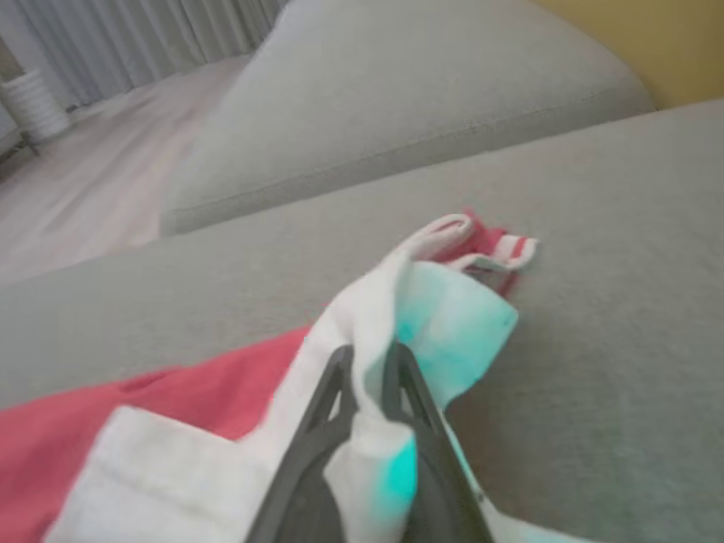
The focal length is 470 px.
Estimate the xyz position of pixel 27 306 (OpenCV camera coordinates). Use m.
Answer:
(-0.239, 0.025, 0.335)

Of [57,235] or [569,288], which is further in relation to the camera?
[57,235]

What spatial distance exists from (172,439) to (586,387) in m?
0.128

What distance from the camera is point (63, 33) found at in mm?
3338

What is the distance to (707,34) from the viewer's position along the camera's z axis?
0.431 metres

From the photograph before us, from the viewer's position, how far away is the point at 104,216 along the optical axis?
1590 mm

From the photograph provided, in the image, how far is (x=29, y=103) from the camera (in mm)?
2819

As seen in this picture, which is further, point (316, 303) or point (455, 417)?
point (316, 303)

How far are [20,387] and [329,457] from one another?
24.5 centimetres

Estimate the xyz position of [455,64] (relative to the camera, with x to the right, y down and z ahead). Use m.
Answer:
(0.103, -0.224, 0.539)

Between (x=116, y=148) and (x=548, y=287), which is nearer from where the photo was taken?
(x=548, y=287)

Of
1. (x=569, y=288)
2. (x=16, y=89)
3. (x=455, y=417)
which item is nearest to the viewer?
(x=455, y=417)

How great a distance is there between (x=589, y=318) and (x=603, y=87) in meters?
0.379

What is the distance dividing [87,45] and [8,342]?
3857 millimetres

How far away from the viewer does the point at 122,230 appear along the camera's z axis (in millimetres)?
1444

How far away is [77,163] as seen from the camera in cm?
228.4

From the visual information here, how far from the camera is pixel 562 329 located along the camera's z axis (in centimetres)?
17.4

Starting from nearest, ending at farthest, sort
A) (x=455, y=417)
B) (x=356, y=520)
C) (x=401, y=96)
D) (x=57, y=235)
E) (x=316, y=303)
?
(x=356, y=520) → (x=455, y=417) → (x=316, y=303) → (x=401, y=96) → (x=57, y=235)

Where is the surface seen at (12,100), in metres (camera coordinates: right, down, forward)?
(-1.889, -0.925, 2.629)

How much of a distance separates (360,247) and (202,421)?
12.7 cm

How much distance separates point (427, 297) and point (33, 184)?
264.7cm

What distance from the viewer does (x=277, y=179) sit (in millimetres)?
504

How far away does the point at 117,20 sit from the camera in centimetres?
330.7
